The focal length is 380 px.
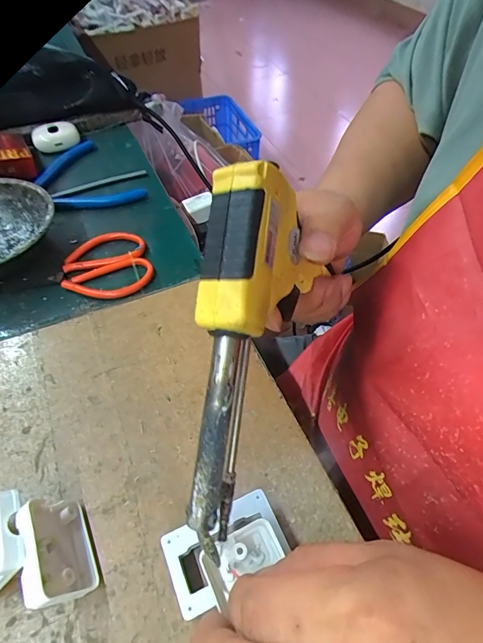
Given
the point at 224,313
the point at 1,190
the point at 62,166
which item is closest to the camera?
the point at 224,313

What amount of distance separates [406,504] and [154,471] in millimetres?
150

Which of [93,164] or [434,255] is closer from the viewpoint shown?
[434,255]

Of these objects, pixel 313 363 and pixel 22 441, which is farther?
pixel 313 363

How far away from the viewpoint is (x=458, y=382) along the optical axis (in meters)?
0.18

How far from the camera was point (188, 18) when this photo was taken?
4.607ft

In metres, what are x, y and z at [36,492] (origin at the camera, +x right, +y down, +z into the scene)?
(-0.124, 0.103, 0.230)

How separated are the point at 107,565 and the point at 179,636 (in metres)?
0.05

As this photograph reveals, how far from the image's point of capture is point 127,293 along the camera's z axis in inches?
12.91

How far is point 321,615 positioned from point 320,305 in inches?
6.63

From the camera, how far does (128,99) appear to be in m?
0.49

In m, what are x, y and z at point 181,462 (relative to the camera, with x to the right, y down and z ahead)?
(-0.038, 0.090, 0.245)

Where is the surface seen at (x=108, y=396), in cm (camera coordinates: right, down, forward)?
(-9.4, 5.3, 27.0)

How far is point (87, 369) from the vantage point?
0.928ft

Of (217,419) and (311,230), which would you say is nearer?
(217,419)

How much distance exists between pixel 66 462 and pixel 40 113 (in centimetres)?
42.7

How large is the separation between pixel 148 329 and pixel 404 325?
0.619ft

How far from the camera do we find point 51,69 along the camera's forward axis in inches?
17.75

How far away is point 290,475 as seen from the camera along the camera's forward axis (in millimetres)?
238

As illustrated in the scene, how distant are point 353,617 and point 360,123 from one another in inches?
15.22

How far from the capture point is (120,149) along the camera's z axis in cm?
46.3

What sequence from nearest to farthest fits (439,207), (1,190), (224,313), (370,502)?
(224,313) < (439,207) < (370,502) < (1,190)

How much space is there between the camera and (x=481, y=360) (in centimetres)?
18.4
